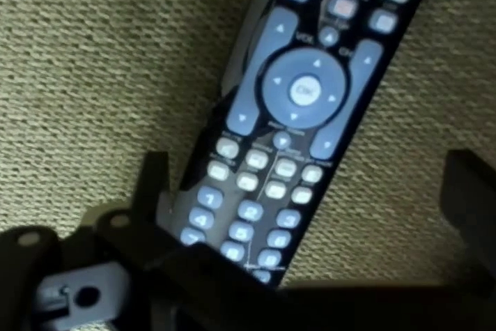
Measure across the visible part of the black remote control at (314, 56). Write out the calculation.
True span ≈ 4.7 cm
Opposite edges: (243, 21), (376, 87)
Apparent span = √((376 - 243)² + (87 - 21)²) = 148 px
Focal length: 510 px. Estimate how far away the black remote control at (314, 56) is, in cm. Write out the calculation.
Distance = focal length × true span / apparent span = 510 × 4.7 / 148 = 16.2 cm
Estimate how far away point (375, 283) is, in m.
0.202
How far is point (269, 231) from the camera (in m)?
0.180
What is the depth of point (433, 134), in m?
0.186
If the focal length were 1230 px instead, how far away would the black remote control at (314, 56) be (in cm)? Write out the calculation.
Distance = focal length × true span / apparent span = 1230 × 4.7 / 148 = 39.1 cm
